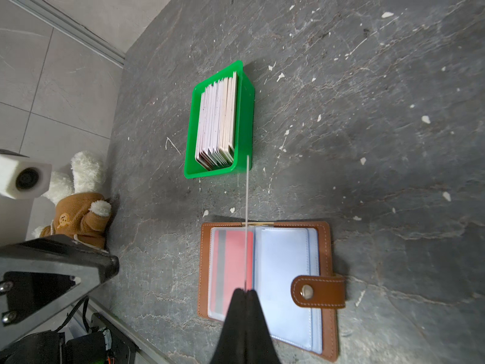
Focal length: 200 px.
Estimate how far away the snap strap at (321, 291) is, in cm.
16.4
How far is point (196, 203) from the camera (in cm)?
31.4
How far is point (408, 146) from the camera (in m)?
0.162
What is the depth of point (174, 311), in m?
0.301
